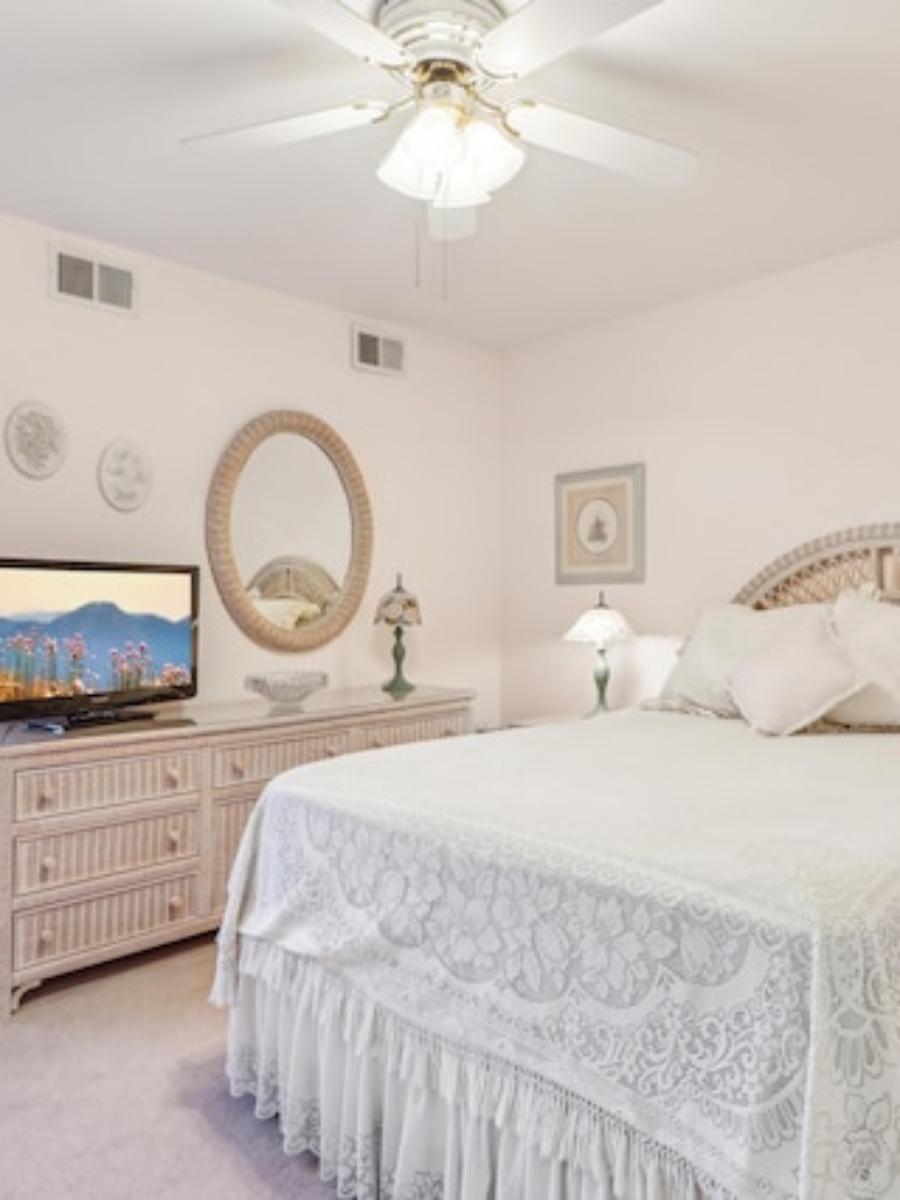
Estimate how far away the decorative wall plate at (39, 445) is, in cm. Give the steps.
Opposite edges: (36, 400), (36, 481)
True size ≈ 29.4 cm
Size in the image = 481 - 400 = 81 px
Focal length ≈ 860 px
Distance from the camera = focal length · true size / size in the image = 860 · 29.4 / 81 = 312.1 cm
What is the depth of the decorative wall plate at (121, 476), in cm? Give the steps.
Opposite edges: (124, 440), (124, 513)
True size ≈ 28.6 cm
Size in the image = 513 - 440 = 73 px
Distance from the camera = focal length · true size / size in the image = 860 · 28.6 / 73 = 336.9 cm
